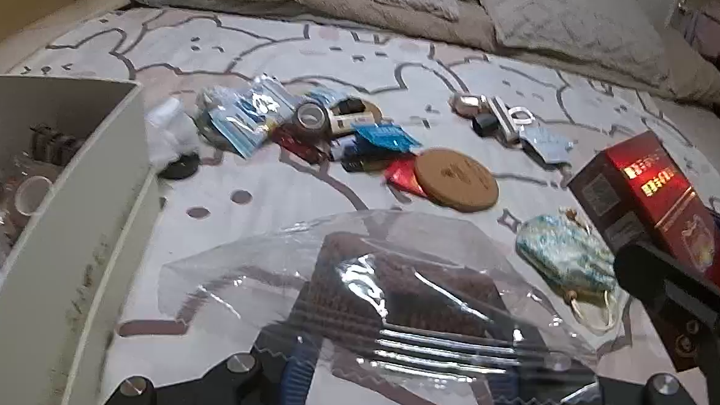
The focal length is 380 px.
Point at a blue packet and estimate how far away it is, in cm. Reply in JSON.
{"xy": [384, 135], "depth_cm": 40.6}
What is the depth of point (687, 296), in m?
0.09
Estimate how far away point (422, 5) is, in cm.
83.2
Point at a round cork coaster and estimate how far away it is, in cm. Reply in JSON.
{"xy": [455, 180], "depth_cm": 39.0}
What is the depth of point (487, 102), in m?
0.52
